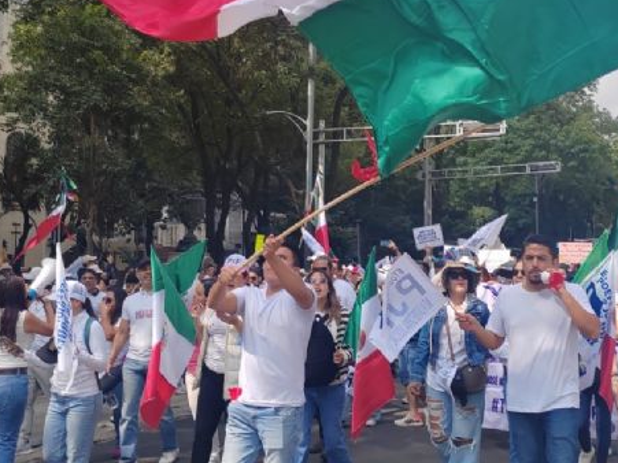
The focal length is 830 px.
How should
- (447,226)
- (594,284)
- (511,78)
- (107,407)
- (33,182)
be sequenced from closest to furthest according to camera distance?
1. (511,78)
2. (594,284)
3. (107,407)
4. (33,182)
5. (447,226)

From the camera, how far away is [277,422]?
4.66m

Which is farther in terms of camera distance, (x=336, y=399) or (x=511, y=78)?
(x=336, y=399)

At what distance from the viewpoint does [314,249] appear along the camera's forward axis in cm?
1031

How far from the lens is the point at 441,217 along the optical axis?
48875 millimetres

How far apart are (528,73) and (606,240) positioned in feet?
8.74

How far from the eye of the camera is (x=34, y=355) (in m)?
7.01

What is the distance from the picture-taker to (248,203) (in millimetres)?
29722

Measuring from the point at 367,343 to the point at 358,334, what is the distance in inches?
30.1

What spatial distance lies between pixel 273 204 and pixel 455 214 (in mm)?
13698

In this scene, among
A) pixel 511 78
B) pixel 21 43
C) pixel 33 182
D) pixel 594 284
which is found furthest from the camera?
pixel 33 182

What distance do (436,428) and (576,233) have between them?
185ft

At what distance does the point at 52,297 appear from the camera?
6.99 m

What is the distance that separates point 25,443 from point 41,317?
216 cm

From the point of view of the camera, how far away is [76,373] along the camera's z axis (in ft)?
19.3

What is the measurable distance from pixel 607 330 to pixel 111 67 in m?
17.7

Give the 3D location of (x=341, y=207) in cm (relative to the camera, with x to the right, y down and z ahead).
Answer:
(167, -121, 4158)

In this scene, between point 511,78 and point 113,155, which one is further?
point 113,155

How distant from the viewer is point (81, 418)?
5.85 m

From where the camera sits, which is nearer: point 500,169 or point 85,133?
point 85,133

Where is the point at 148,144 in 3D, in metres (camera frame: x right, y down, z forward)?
(-5.25, -2.87, 27.72)

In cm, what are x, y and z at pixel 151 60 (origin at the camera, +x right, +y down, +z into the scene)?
(-403, -439, 2156)

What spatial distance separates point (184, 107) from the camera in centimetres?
2551
